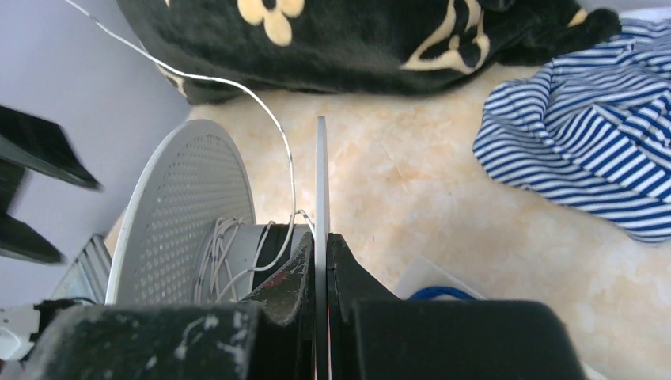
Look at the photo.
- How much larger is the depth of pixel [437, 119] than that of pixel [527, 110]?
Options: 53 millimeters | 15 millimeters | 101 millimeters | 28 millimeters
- 101 millimeters
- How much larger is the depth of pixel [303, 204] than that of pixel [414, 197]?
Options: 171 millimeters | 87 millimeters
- 87 millimeters
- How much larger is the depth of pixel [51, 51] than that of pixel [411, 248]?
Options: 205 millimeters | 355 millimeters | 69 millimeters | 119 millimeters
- 205 millimeters
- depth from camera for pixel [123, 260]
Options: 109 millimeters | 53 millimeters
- 109 millimeters
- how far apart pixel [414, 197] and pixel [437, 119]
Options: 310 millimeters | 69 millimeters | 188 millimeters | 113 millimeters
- 113 millimeters
